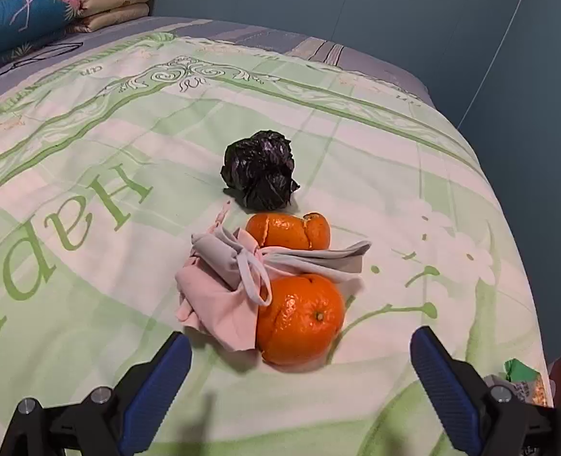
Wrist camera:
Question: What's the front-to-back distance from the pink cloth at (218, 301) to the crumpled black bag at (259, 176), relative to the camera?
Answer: Approximately 9.9 cm.

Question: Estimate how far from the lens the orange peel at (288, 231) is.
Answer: Approximately 20.4 cm.

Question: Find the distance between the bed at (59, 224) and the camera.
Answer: Approximately 20.1 cm.

